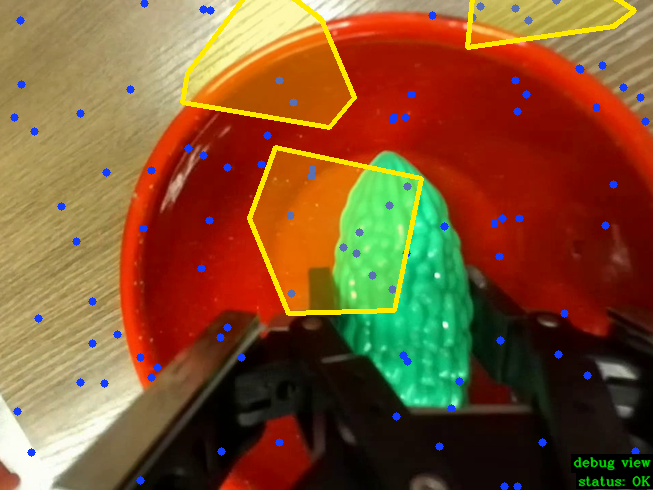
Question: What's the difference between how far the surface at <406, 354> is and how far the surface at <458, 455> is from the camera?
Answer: 6.4 cm

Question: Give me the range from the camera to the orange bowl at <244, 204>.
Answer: 17.6 cm

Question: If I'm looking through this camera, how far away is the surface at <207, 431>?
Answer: 9.3 cm

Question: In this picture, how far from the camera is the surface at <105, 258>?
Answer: 22.4 cm

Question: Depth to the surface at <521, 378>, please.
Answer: 12.3 cm

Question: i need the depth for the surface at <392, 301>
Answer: 14.9 cm

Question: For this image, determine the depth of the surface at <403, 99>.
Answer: 16.0 cm

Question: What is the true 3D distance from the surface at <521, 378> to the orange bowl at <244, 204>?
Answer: 10.4 cm

